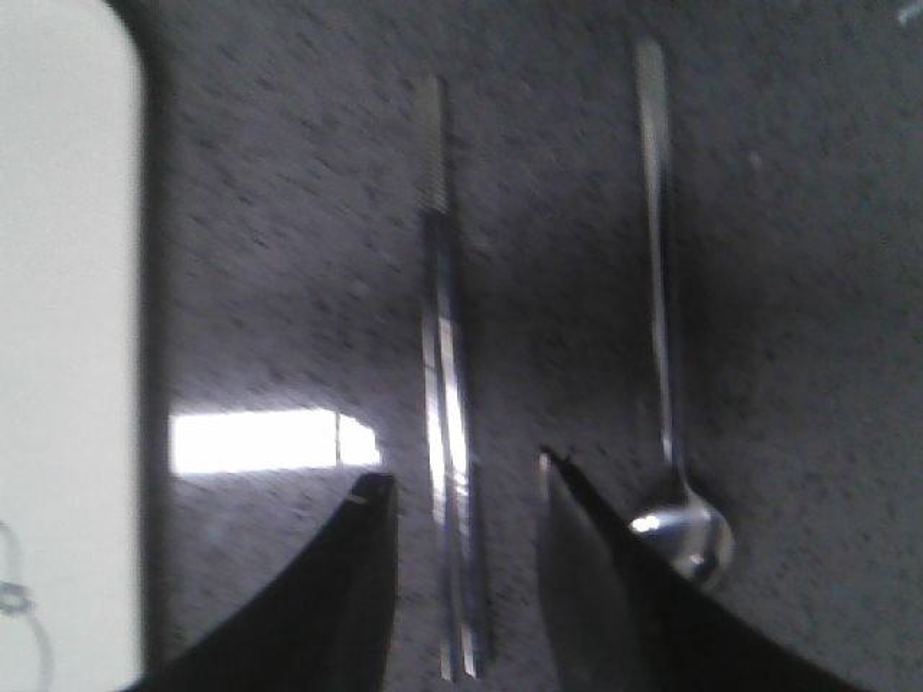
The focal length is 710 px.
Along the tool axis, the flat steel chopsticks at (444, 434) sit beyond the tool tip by 3.5 inches.
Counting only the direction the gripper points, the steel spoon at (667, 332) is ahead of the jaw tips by 4.1 inches.
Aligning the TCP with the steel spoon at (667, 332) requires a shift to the right.
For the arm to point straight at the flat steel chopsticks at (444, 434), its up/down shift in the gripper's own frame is 1.3 inches down.
